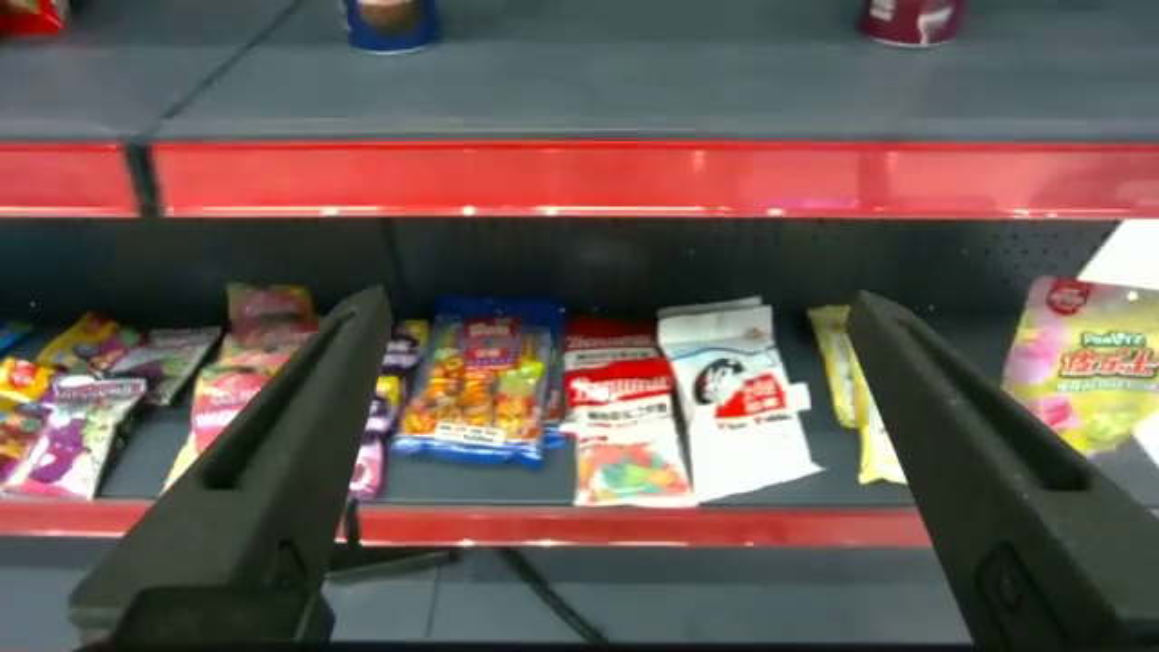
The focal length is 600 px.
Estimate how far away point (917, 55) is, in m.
0.396
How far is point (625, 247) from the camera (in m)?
0.746
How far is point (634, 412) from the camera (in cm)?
65.4
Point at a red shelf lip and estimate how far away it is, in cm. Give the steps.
Location: (319, 178)
Edges: (656, 139), (656, 216)
Size in pixels = 216 - 139 = 77 px
Physical size ~ 4.0 cm
Distance from the camera = focal length * physical size / size in pixels = 600 * 4.0 / 77 = 31.2 cm
